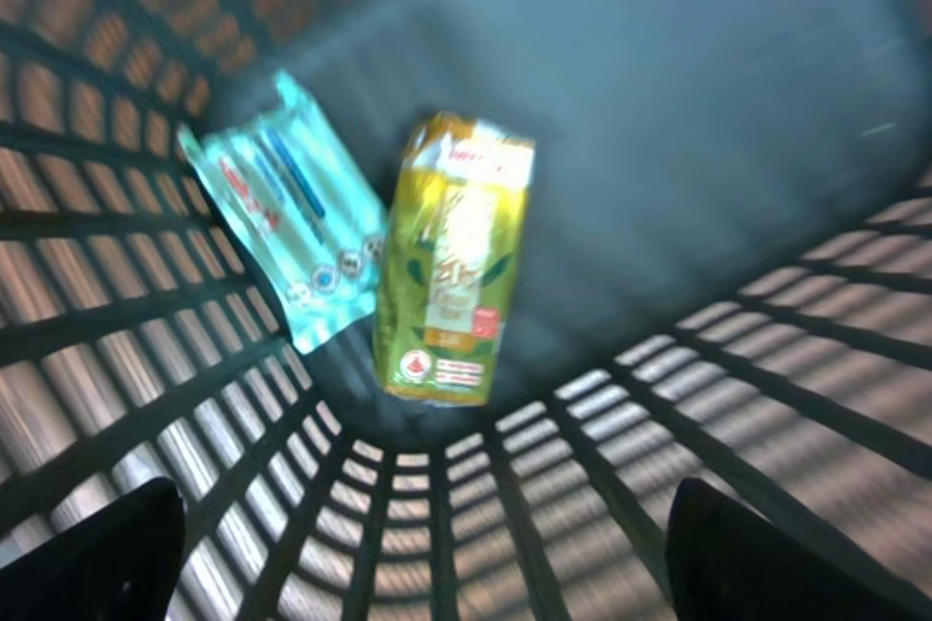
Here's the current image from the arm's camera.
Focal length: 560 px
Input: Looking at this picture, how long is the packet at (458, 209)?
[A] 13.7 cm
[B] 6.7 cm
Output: A
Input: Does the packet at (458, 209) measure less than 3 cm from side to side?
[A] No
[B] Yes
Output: A
